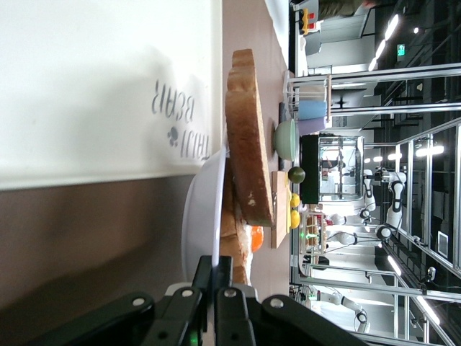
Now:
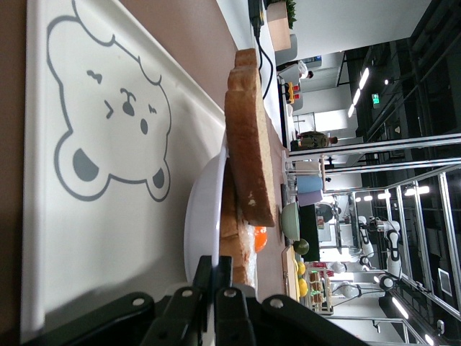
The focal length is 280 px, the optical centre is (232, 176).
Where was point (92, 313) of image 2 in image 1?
on the gripper
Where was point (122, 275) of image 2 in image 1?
out of view
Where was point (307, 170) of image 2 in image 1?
[311, 93]
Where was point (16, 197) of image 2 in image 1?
out of view
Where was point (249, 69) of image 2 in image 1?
moved
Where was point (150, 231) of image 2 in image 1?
out of view
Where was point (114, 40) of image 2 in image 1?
out of view
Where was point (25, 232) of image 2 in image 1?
out of view
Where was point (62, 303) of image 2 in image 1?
out of view
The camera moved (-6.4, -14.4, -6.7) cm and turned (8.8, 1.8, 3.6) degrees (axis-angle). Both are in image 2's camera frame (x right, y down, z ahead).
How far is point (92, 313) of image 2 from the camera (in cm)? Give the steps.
In image 1: it moves with the camera, so can't triangulate
Depth by eye ≈ 10.2 cm
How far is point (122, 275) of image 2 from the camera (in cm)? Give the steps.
In image 1: out of view, so can't triangulate
Depth by eye ≈ 15.7 cm
